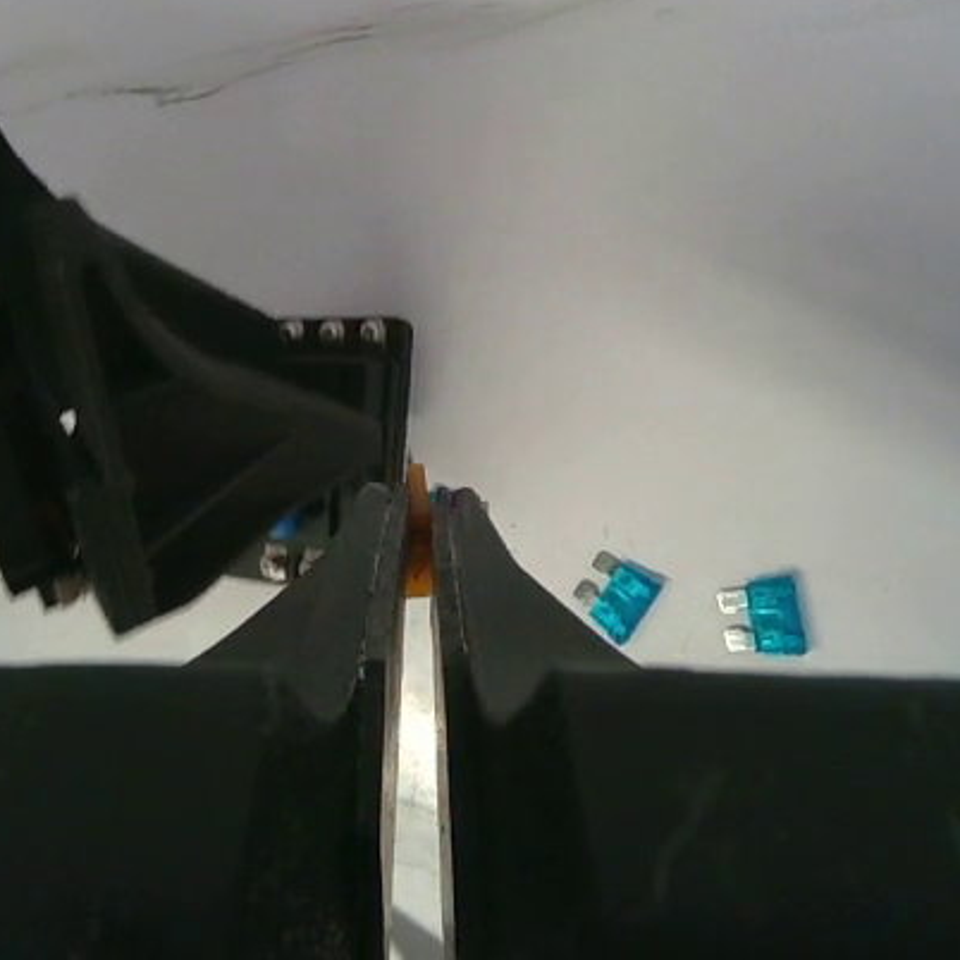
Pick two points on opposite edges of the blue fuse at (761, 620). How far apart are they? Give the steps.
Real size ≈ 1.8 cm
Opposite edges: (755, 579), (767, 652)
Size in pixels = √((767 − 755)² + (652 − 579)²) = 74 px
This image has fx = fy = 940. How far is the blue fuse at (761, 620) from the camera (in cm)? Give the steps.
Distance from the camera = focal length × real size / size in pixels = 940 × 1.8 / 74 = 22.9 cm
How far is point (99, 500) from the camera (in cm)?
18.7
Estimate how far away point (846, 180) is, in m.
0.231
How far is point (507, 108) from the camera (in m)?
0.275
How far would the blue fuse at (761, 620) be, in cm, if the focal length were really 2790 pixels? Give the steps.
Distance from the camera = focal length × real size / size in pixels = 2790 × 1.8 / 74 = 67.9 cm
